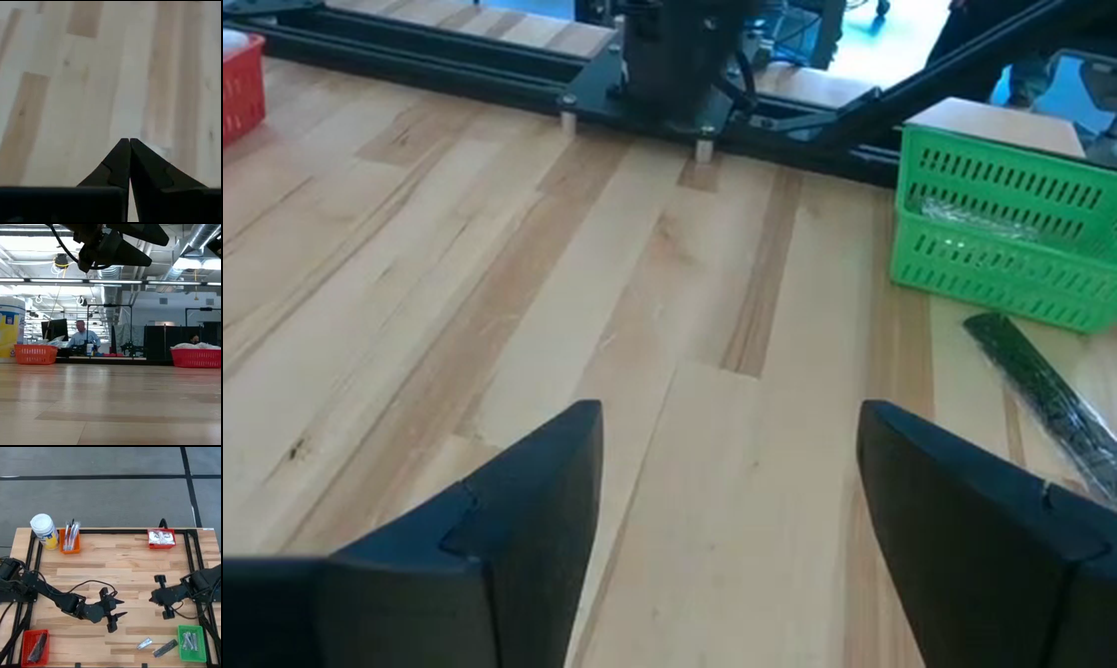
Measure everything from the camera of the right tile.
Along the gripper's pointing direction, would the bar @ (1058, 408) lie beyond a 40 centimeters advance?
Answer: No
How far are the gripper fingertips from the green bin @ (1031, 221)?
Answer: 41.5 centimeters
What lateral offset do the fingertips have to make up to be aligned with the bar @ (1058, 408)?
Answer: Right: 18.8 centimeters
